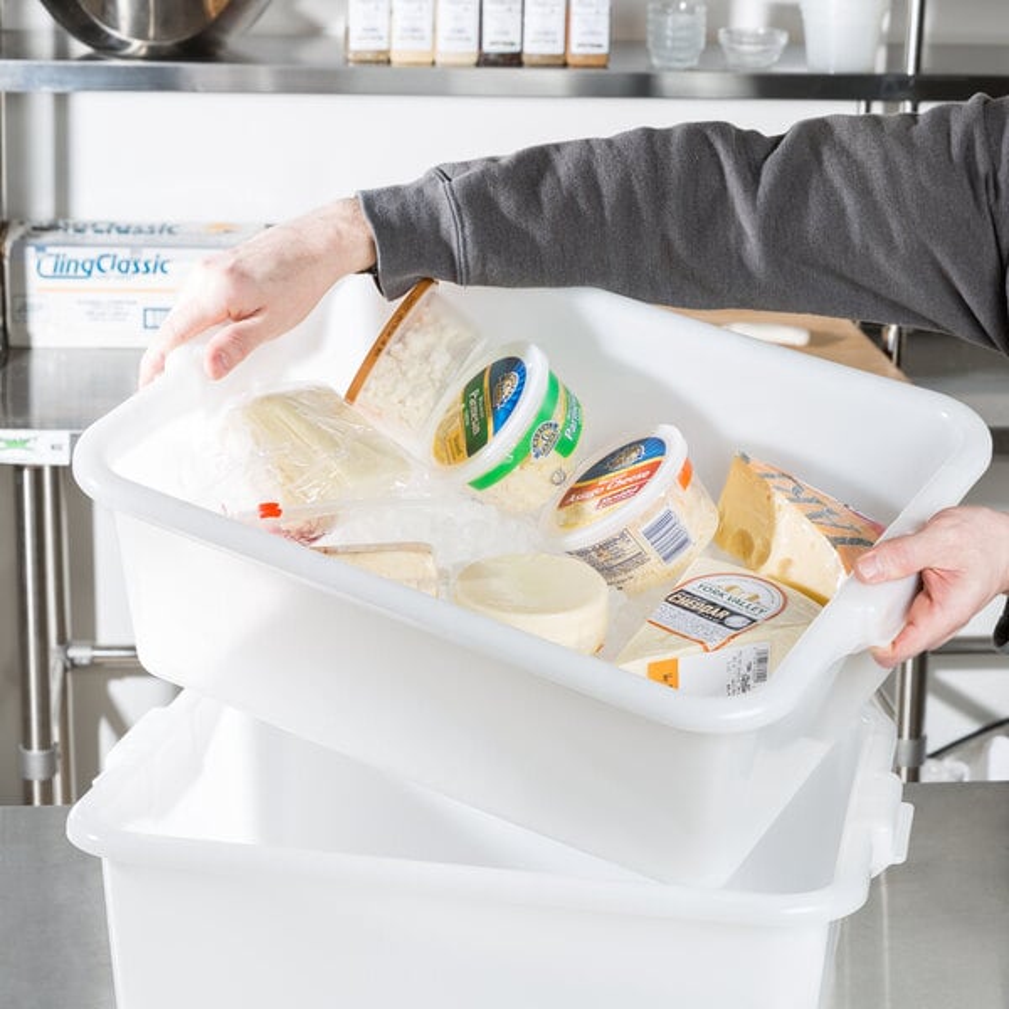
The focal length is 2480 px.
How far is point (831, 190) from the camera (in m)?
1.867
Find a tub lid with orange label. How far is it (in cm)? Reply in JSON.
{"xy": [621, 485], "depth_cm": 162.8}
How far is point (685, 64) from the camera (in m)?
2.918
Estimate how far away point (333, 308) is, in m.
1.743
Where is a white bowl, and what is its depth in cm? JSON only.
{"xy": [752, 47], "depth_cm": 292.2}
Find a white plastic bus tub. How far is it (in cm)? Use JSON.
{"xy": [505, 675], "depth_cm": 131.9}
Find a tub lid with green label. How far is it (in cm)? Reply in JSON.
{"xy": [493, 414], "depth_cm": 166.4}
